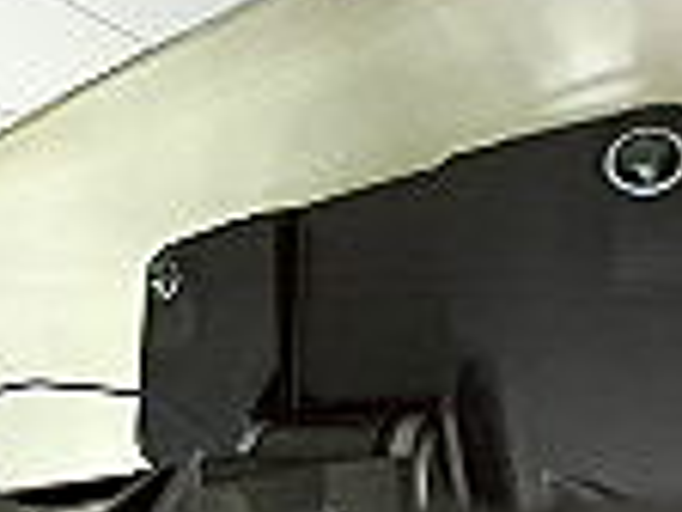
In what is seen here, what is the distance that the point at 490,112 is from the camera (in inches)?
32.19

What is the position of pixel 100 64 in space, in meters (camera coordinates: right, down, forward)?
(-0.504, -0.404, 1.102)

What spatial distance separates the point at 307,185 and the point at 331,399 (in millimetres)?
457

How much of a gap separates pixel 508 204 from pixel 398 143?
40.2 centimetres

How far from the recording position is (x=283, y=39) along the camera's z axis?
1.005 m

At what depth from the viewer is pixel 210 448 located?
62.3cm

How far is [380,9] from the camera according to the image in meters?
0.913

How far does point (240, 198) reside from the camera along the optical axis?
101.7cm

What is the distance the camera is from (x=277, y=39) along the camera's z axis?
101.4cm

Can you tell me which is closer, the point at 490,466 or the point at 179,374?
the point at 490,466

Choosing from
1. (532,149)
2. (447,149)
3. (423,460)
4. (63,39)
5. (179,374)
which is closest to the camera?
(423,460)

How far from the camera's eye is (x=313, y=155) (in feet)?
3.105

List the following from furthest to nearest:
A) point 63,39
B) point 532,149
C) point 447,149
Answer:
point 63,39
point 447,149
point 532,149

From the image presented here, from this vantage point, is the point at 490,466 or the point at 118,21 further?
the point at 118,21

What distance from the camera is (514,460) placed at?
45.3 centimetres

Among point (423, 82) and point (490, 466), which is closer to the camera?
point (490, 466)

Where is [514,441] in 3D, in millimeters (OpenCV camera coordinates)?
(136, 147, 456)

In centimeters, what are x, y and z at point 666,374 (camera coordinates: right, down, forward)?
(23.8, 8.7, 43.3)

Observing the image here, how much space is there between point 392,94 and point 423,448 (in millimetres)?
613

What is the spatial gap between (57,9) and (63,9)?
0.034ft

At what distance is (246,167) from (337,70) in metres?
0.242

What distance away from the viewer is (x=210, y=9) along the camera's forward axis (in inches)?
37.49

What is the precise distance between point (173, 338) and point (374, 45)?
1.877 feet
